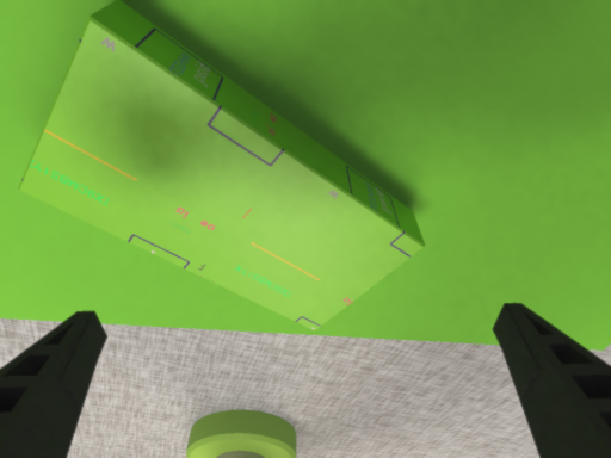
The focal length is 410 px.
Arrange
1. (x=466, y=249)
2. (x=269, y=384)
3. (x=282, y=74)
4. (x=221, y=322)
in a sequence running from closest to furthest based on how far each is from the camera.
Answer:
(x=282, y=74) → (x=466, y=249) → (x=221, y=322) → (x=269, y=384)

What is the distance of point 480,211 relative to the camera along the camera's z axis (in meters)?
0.197

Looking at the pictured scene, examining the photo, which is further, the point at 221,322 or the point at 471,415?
the point at 471,415

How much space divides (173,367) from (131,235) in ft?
0.483

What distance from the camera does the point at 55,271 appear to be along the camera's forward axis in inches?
8.61

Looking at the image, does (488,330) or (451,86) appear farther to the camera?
(488,330)

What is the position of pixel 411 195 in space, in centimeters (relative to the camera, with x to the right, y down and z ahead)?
(4.9, -1.6, 19.0)

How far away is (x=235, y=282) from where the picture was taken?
0.617 feet

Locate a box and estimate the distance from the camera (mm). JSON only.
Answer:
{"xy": [210, 175], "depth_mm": 151}

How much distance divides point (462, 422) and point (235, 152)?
31.4cm

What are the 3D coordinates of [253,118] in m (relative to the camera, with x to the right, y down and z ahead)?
(-0.019, -0.039, 0.145)

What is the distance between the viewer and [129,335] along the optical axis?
0.257m

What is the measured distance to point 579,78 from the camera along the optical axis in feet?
0.514

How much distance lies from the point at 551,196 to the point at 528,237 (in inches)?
1.03

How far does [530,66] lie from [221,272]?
151 millimetres

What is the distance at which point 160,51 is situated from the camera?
13.2 cm

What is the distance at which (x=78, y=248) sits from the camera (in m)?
0.208

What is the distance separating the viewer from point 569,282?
0.230 metres
